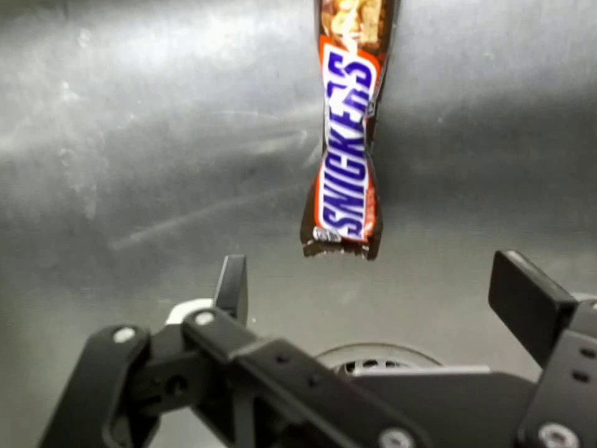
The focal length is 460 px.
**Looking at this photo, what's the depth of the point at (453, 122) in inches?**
About 7.6 inches.

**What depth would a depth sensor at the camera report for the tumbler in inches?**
Can't see any tumbler.

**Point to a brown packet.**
(344, 149)

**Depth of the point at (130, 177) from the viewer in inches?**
About 8.3 inches.

